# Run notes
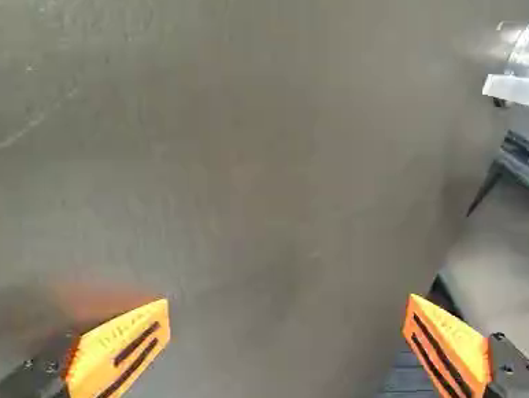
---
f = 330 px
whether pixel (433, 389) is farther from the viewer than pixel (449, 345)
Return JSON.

{"result": true}

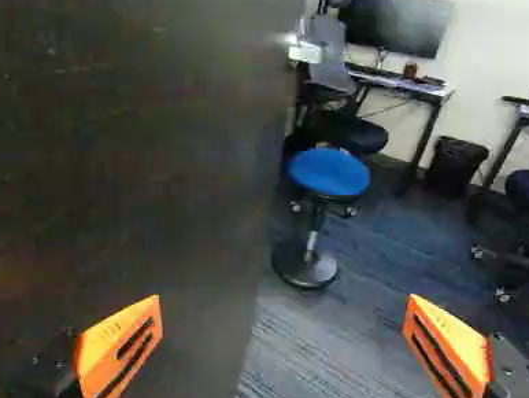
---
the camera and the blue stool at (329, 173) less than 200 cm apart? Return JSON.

{"result": true}

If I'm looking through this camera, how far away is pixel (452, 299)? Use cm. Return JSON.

{"result_cm": 150.9}

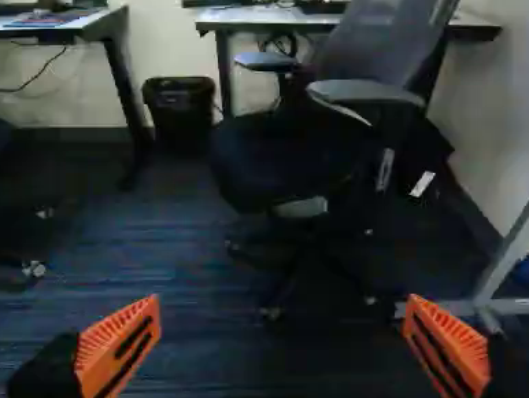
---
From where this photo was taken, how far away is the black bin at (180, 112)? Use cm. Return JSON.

{"result_cm": 187.7}

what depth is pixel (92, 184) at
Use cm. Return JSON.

{"result_cm": 180.0}

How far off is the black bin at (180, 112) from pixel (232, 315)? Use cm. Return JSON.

{"result_cm": 121.6}

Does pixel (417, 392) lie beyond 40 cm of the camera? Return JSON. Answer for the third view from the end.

{"result": true}

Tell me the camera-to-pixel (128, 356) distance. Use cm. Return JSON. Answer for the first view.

{"result_cm": 14.7}

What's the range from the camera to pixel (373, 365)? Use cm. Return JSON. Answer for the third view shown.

{"result_cm": 95.5}

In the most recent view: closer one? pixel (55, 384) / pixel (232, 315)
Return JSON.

{"result": "pixel (55, 384)"}

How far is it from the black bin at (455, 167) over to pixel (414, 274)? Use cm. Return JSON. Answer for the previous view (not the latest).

{"result_cm": 127.8}

